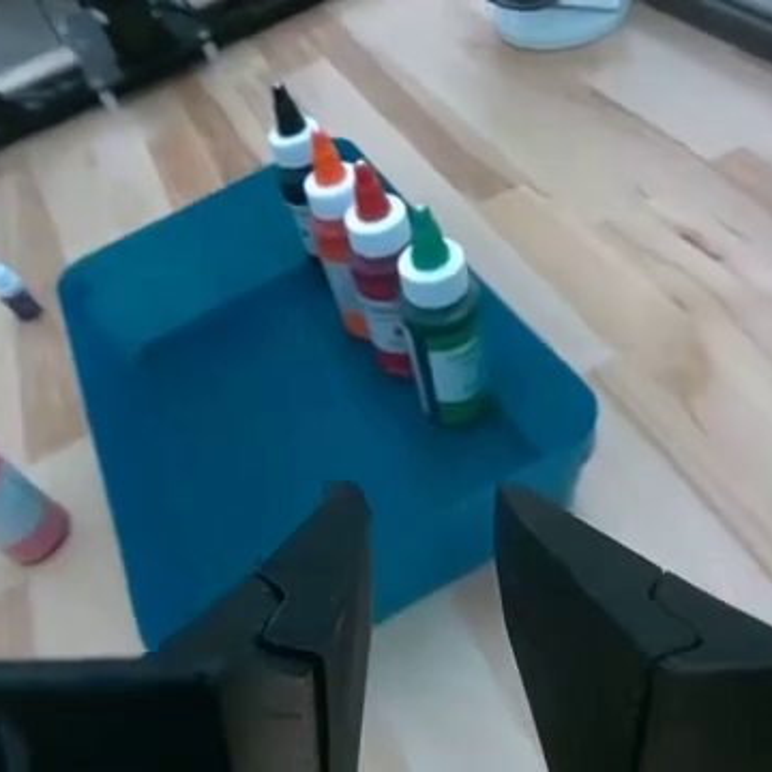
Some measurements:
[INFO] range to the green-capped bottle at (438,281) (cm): 27
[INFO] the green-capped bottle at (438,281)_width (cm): 3
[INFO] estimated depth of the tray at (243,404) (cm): 39
